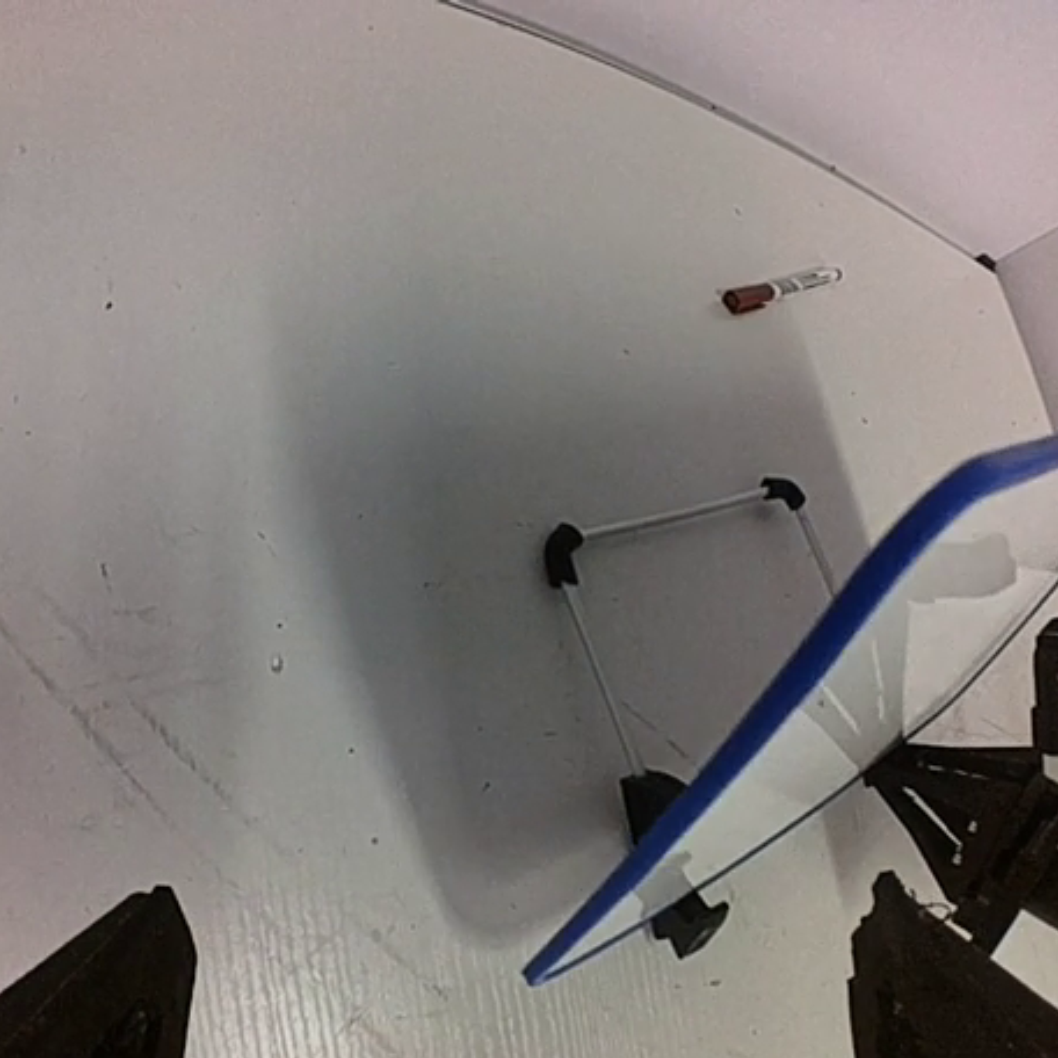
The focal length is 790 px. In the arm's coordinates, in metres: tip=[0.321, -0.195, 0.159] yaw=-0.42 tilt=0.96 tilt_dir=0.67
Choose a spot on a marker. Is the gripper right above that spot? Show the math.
Marker: at (743, 300)
Where the gripper would land: (244, 869)
Gap right in the picture ≈ 0.235 m
Gap up in the picture ≈ 0.295 m
Picture right, in the arm's axes = (cos(yaw), sin(yaw)) = (cos(-0.42), sin(-0.42)) = (0.913, -0.408)
Picture up, in the arm's axes = (-sin(yaw), cos(yaw)) = (0.408, 0.913)
Move = gap right × picture right + gap up × picture up = 0.235 × (0.913, -0.408) + 0.295 × (0.408, 0.913) = (0.335, 0.173) m
New position = tip + move = (0.321, -0.195) + (0.335, 0.173) = (0.656, -0.022) m
Distance to move = √(0.335² + 0.173²) = 0.377 m
Lined up (within 0.02 m)? 0.377 ≥ 0.02, so no
